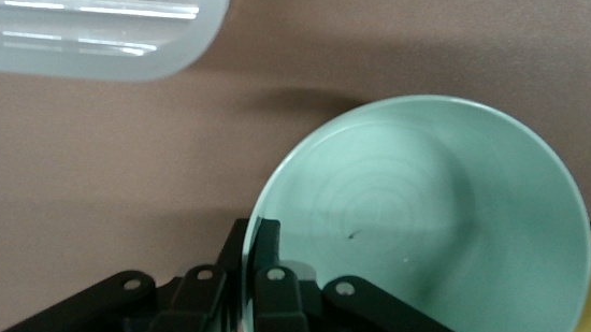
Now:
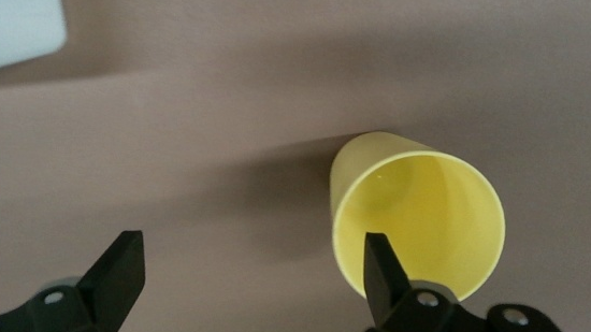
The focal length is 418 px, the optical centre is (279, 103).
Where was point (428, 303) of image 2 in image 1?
on the gripper
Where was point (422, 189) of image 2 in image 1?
out of view
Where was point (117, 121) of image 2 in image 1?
[270, 145]
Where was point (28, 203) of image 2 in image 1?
[115, 236]
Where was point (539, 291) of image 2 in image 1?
out of view
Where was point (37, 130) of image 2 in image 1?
[151, 135]
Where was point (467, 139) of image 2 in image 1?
out of view
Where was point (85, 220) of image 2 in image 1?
hidden
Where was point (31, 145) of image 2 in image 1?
[138, 155]
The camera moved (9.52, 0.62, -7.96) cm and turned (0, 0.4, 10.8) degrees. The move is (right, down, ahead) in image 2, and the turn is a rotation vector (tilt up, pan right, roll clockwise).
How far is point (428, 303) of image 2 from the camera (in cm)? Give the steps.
Match in image 1: it moves with the camera, so can't triangulate
Depth by eye ≈ 10.5 cm
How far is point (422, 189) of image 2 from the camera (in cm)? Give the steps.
Match in image 1: out of view, so can't triangulate
Depth by eye ≈ 25.3 cm
